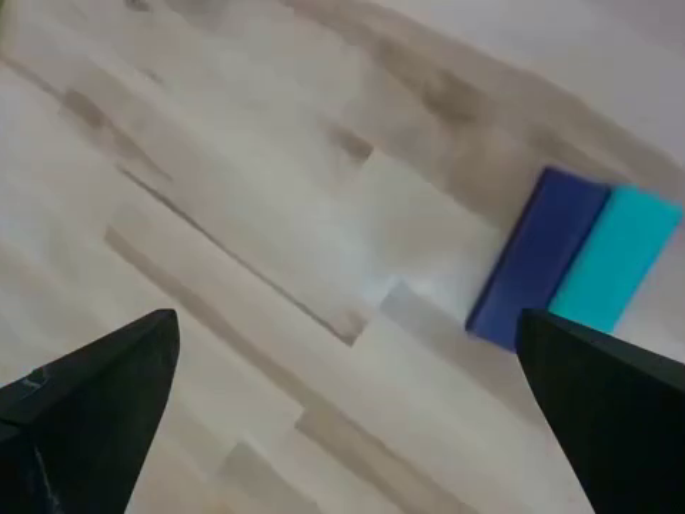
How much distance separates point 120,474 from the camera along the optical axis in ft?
0.26

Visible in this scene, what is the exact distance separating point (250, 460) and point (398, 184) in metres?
0.17

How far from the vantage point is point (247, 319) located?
0.25m

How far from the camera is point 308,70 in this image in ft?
0.72

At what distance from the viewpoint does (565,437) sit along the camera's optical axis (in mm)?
94

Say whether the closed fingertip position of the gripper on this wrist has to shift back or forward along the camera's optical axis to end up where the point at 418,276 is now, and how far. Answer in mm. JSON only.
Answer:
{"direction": "forward", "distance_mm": 108}

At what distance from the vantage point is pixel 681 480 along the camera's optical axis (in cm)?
7.0

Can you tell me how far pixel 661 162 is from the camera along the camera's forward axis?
0.18 m

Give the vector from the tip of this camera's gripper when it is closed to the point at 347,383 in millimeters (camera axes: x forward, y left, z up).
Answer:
(127, 2, -46)

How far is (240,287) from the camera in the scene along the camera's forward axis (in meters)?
0.25

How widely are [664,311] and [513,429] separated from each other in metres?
0.08

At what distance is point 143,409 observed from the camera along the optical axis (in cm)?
8.6

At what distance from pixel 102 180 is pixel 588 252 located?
0.826 ft

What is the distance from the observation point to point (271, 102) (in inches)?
8.90

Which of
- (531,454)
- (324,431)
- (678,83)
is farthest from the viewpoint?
(324,431)

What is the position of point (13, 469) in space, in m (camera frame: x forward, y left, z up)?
(0.052, 0.039, -0.025)

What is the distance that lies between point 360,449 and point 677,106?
204 mm

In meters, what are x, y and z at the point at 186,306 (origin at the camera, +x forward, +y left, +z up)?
(0.258, 0.089, -0.028)

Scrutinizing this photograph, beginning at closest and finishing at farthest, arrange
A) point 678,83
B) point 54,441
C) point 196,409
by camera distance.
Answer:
point 54,441 < point 678,83 < point 196,409

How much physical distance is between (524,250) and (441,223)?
3.7 centimetres

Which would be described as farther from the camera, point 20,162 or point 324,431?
point 20,162

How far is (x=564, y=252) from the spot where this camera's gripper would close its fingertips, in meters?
0.12

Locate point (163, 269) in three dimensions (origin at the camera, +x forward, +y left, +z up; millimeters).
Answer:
(259, 102, -7)

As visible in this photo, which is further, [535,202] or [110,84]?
[110,84]

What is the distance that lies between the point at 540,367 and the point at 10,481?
3.72 inches

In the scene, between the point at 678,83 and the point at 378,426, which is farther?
the point at 378,426

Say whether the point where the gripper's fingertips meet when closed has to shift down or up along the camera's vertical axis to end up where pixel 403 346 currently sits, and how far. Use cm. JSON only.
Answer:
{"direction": "down", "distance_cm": 2.5}
